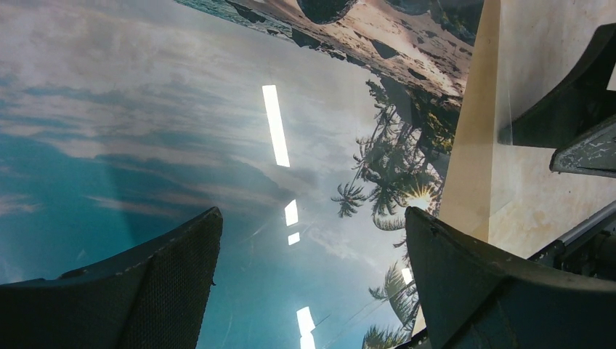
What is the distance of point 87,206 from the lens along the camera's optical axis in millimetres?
125

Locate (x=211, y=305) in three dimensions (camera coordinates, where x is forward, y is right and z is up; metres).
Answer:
(0.159, -0.052, -0.067)

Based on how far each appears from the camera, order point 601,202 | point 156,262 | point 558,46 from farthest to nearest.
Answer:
point 601,202 > point 558,46 > point 156,262

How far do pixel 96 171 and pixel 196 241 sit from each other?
0.05 meters

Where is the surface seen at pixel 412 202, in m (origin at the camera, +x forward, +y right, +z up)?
(0.223, 0.071, -0.020)

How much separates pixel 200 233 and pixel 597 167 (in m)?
0.24

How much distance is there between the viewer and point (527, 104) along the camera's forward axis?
28.9 centimetres

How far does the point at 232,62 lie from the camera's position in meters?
0.14

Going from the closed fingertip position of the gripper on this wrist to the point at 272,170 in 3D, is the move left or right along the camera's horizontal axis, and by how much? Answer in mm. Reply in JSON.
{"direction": "left", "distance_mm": 21}

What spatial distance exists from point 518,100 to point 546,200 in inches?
5.18

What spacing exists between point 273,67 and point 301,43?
0.02 m

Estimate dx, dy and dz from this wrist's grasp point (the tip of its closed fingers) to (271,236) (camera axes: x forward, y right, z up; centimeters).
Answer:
(2.1, -2.3, -1.4)

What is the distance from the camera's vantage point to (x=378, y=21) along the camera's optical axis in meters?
0.18

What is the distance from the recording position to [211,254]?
13.3 cm

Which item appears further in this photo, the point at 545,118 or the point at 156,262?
the point at 545,118

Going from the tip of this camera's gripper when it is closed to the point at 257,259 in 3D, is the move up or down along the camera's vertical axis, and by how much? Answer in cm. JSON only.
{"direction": "down", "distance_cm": 2.6}

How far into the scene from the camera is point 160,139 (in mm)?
135

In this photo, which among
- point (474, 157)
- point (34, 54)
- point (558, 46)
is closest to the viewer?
point (34, 54)

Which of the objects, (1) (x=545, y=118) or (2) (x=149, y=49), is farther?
(1) (x=545, y=118)

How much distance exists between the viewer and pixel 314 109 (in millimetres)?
172

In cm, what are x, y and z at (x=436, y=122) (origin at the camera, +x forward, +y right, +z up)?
(22.3, 8.8, 3.7)

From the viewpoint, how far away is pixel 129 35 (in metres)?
0.12

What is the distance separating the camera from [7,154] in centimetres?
11.0

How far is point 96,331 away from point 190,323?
2.01 inches

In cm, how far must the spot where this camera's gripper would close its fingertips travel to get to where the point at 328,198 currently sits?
3.8

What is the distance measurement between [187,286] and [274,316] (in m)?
0.09

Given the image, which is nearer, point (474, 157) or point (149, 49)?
point (149, 49)
